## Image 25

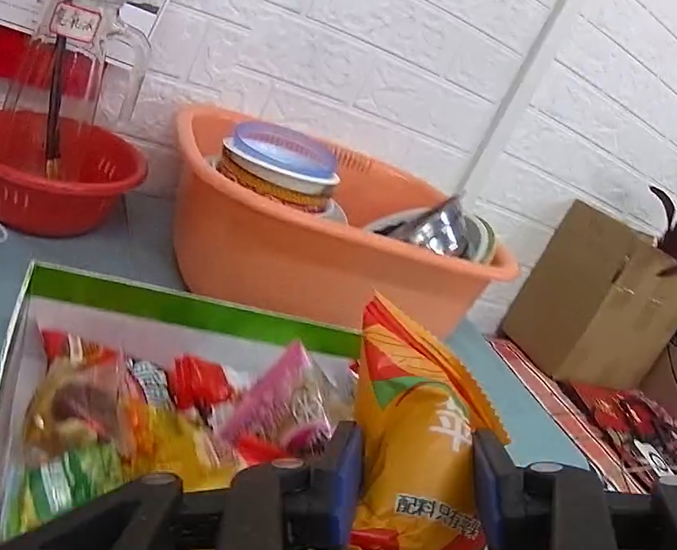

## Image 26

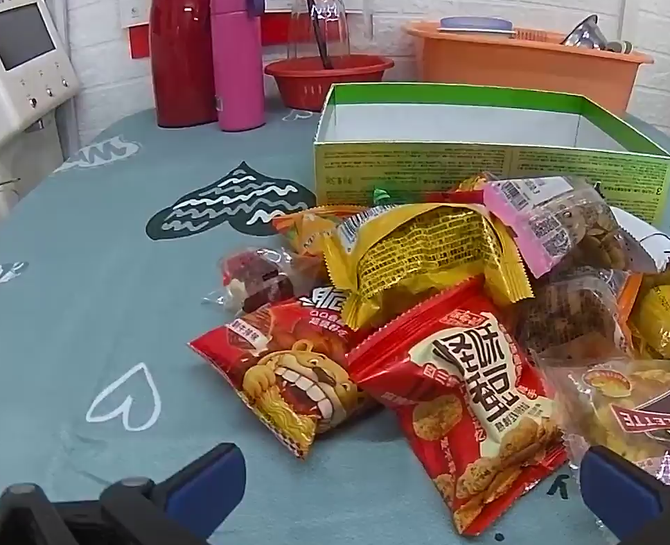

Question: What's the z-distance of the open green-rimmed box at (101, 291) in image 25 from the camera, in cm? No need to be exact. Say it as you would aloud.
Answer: Thirty-two centimetres.

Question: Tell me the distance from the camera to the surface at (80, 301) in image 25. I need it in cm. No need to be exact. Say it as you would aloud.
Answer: Thirty-one centimetres.

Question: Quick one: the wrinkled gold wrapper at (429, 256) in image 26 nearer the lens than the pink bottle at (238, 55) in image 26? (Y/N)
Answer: Y.

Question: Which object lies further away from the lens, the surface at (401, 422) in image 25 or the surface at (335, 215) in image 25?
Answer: The surface at (335, 215) in image 25.

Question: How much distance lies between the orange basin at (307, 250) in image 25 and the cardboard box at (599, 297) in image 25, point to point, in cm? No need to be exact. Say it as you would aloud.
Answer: Fifty-one centimetres.

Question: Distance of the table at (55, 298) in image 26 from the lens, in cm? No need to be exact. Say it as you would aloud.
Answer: Thirty-two centimetres.

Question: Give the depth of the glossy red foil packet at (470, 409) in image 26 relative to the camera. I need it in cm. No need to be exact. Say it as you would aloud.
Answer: Eighteen centimetres.

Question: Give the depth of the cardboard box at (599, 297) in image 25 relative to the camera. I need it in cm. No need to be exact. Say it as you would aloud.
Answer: Seventy-five centimetres.

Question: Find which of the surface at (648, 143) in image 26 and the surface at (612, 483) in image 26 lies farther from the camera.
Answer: The surface at (648, 143) in image 26.

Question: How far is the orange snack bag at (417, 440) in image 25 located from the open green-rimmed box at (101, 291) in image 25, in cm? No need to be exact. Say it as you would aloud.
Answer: Twenty-four centimetres.

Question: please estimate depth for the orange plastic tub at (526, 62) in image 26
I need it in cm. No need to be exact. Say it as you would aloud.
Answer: Fifty-two centimetres.

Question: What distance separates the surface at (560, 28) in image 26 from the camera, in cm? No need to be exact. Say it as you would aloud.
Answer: Seventy-two centimetres.

